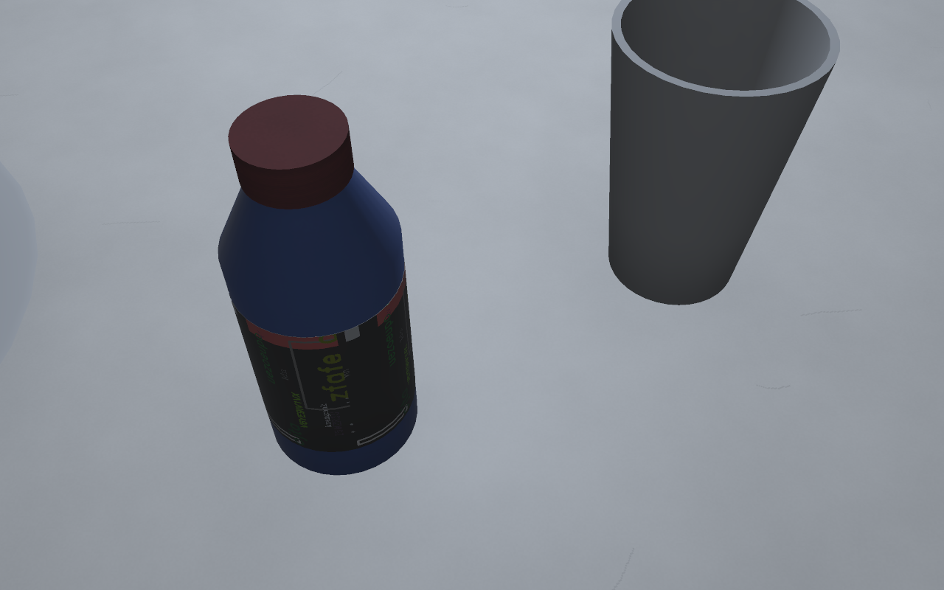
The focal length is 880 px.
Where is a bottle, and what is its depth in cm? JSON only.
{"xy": [318, 288], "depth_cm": 23.0}
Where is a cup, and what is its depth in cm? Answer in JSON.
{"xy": [702, 137], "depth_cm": 27.4}
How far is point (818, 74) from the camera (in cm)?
26.6
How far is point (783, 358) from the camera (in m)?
0.33
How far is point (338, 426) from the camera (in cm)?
27.5
